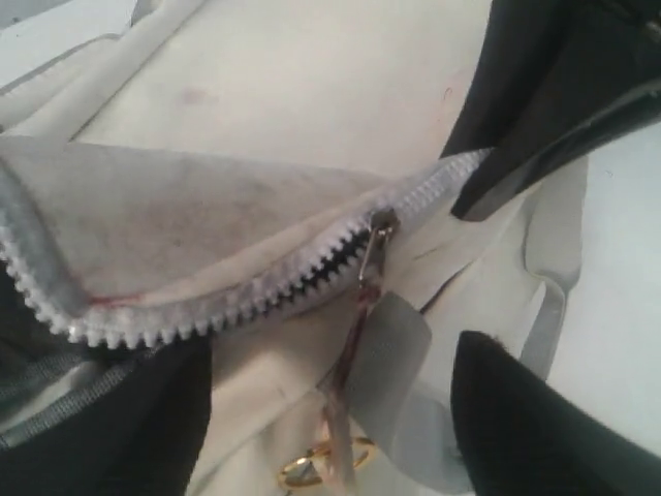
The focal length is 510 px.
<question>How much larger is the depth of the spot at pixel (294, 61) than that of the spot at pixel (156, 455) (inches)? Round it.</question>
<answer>9</answer>
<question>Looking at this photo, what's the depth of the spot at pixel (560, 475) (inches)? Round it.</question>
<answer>3</answer>
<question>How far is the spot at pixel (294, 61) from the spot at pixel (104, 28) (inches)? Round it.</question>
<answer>9</answer>
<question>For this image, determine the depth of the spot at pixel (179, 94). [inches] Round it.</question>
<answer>11</answer>
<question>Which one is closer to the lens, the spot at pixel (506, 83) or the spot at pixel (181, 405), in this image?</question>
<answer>spot at pixel (181, 405)</answer>
